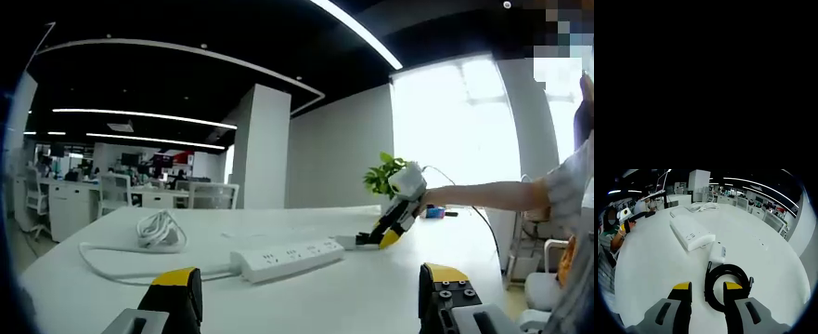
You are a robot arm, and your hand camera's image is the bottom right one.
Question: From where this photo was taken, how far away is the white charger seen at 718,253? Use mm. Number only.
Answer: 146

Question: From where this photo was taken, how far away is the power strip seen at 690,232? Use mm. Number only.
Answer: 199

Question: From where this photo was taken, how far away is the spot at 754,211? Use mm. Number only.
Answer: 1537

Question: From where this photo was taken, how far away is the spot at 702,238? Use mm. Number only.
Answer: 189

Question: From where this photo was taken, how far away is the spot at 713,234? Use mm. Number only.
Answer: 207

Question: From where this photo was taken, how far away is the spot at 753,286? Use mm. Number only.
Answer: 137

